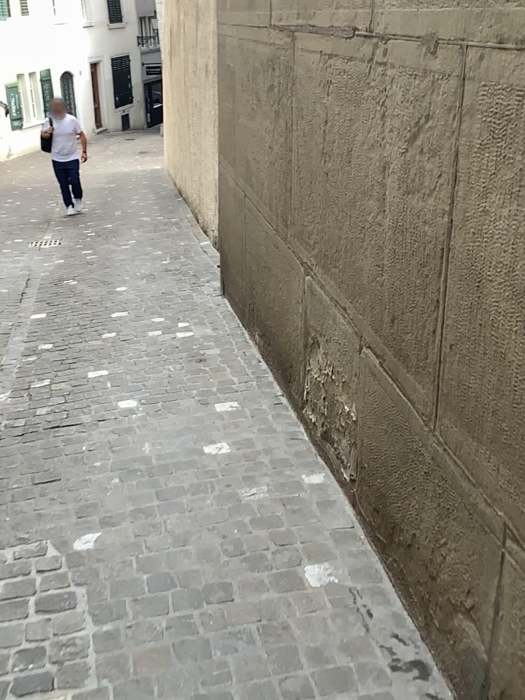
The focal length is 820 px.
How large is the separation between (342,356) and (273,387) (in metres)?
1.22

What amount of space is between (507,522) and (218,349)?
3082mm

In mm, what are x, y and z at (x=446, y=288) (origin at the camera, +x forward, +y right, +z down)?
(1883, 417, -141)

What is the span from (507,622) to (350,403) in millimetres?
1197

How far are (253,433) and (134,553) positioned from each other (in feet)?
3.21

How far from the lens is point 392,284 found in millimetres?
2264

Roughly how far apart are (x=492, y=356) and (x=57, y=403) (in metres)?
2.76

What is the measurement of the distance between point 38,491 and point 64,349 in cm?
175

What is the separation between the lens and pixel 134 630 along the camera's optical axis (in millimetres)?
2307

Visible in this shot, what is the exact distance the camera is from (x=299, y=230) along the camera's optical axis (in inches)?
133

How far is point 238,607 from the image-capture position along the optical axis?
2385 millimetres

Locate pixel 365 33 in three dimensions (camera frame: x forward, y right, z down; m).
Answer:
(2.29, 0.29, -0.88)

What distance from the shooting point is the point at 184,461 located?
331cm

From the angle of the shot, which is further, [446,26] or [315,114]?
[315,114]

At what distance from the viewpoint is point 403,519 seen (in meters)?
2.31

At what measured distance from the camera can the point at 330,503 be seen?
2911mm

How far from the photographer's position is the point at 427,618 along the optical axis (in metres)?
2.20

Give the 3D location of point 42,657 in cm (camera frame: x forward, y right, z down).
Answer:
(222, -60, 84)

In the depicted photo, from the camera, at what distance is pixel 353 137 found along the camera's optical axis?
250 cm
